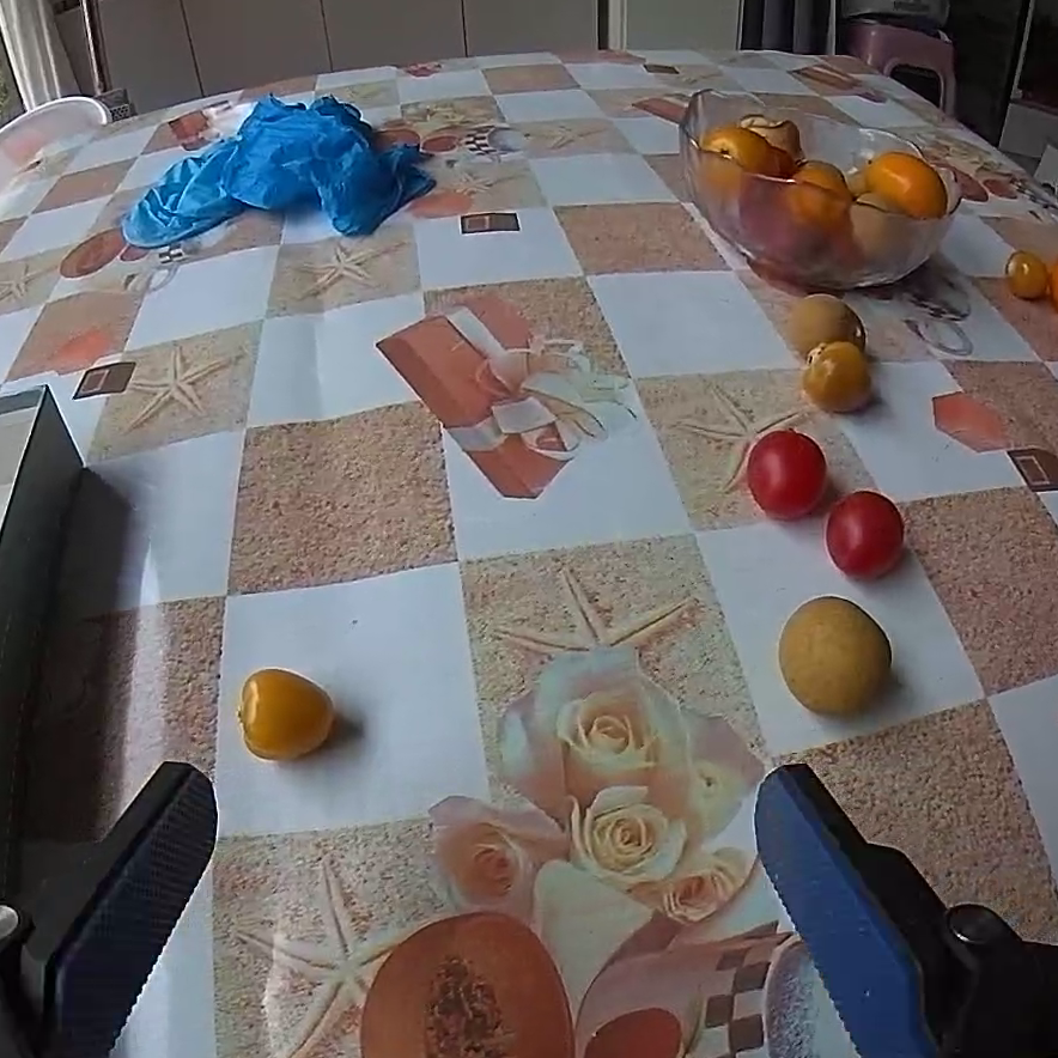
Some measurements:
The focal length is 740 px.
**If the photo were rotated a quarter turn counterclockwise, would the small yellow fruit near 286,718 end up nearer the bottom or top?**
Bottom

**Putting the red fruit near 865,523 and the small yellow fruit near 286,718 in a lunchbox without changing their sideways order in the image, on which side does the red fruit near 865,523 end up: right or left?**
Right

